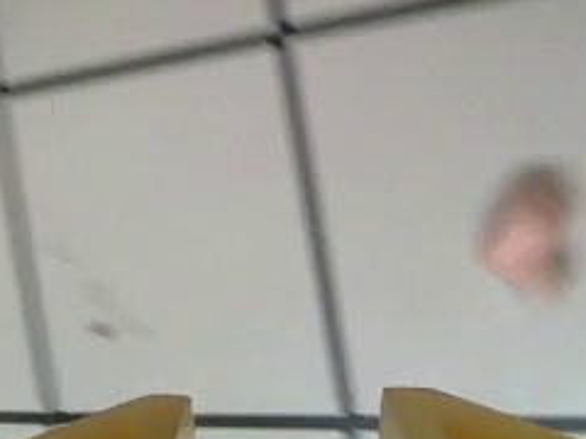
How wide is the off-centre pink earbud at <531, 228>, so I know how far to open the claw (mm)? Roughly is fine.
Roughly 20 mm.
How long does the off-centre pink earbud at <531, 228> measure from end to end (mm)? Roughly is fine.
Roughly 29 mm.
Give me the range from the camera to the off-centre pink earbud at <531, 228>. Report lengths in mm. Roughly is fine.
Roughly 218 mm.
